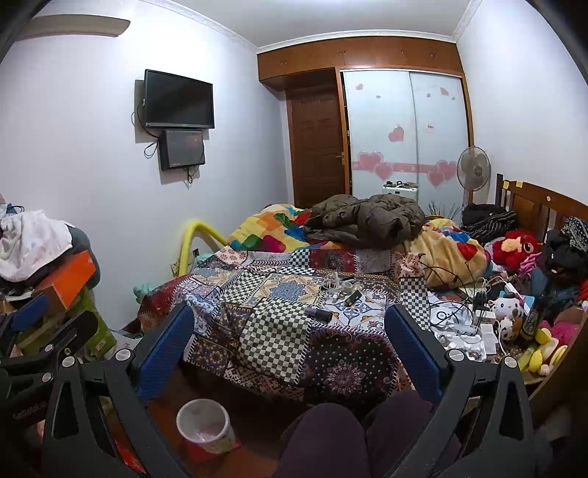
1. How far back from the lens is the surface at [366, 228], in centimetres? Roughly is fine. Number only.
86
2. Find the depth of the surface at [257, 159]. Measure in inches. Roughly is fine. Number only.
100
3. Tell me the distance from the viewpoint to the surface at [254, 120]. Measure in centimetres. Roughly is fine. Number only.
238
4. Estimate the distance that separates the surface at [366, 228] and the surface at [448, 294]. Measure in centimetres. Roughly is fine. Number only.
46
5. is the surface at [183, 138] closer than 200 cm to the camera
Yes.
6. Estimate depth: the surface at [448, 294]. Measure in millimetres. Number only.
742
